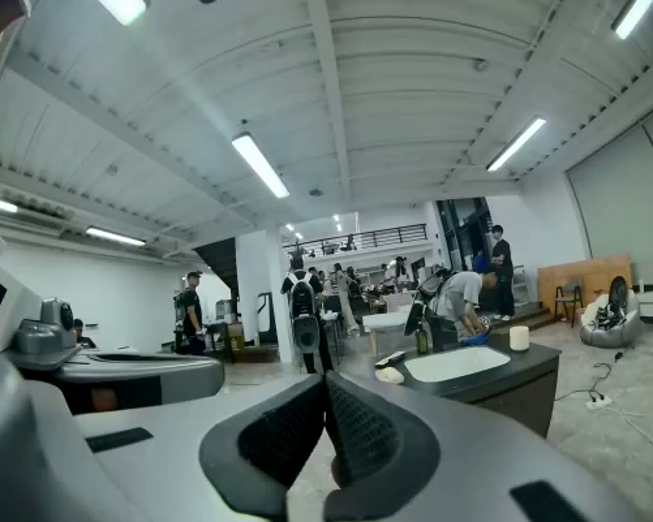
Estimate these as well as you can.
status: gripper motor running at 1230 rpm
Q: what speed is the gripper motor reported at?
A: the gripper motor is reported at 1230 rpm.
Q: Tell me the distance from the viewpoint to the point at pixel (390, 374). In meters, please. Roughly is fine.
A: around 0.7m
Q: I'd like the distance from the camera to pixel (476, 354). In meters, please. Roughly is fine.
A: around 0.8m
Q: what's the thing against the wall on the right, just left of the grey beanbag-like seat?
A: a dark chair
Q: Measure the straight-line distance from pixel (476, 354) to the point at pixel (390, 374). In meters, please. Roughly is fine.
A: around 0.5m
Q: What's the distance from my viewpoint to the point at pixel (465, 363) (meters)? Roughly is fine.
A: around 0.7m
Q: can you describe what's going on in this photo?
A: it's a wide view of a big white indoor space with long ceiling lights, seen from just behind a dark two-jawed gripper. several people are standing around, some wearing backpacks, and one in a light shirt is leaning over a dark table. there's a railing along an upper level at the back.
